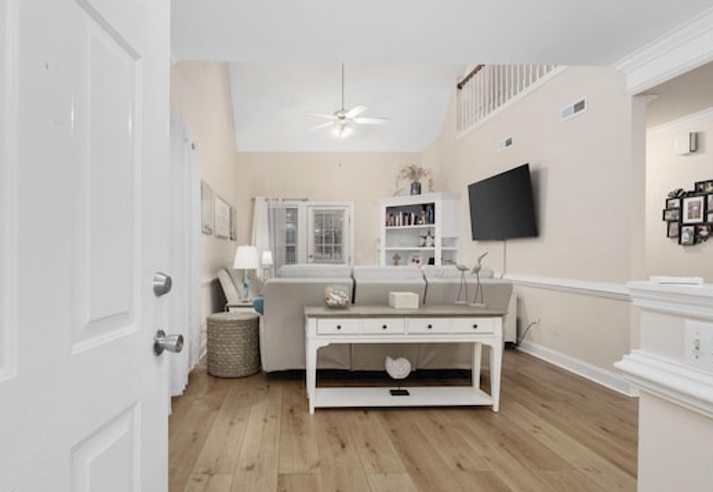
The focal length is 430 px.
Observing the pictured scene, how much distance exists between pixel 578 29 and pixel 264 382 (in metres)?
3.38

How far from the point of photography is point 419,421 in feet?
8.80

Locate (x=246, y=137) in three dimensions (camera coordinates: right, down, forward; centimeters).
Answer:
(-190, -187, 730)

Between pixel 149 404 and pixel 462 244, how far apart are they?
19.1ft

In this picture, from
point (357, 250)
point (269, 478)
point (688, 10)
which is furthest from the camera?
point (357, 250)

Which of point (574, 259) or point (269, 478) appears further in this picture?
point (574, 259)

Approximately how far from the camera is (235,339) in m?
3.50

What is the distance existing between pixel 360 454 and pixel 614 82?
3.35m

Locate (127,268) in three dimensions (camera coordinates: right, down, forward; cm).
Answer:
(-44, 4, 81)

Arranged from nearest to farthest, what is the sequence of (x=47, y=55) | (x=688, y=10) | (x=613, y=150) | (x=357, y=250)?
1. (x=47, y=55)
2. (x=688, y=10)
3. (x=613, y=150)
4. (x=357, y=250)

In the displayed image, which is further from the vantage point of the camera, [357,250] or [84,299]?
[357,250]

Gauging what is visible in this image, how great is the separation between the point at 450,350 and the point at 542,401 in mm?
744

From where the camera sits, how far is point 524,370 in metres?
3.82

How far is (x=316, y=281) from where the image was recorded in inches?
130

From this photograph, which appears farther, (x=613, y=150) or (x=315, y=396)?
(x=613, y=150)

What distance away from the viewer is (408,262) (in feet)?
23.4

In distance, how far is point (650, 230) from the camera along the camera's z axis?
430cm

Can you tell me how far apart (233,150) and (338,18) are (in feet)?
15.5

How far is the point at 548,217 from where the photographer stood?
4.22m

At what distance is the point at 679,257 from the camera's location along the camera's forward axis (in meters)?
3.99

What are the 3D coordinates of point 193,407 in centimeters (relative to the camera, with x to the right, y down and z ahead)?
(-110, 108, 282)

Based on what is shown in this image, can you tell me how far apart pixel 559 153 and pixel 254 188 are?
200 inches

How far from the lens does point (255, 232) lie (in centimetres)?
727
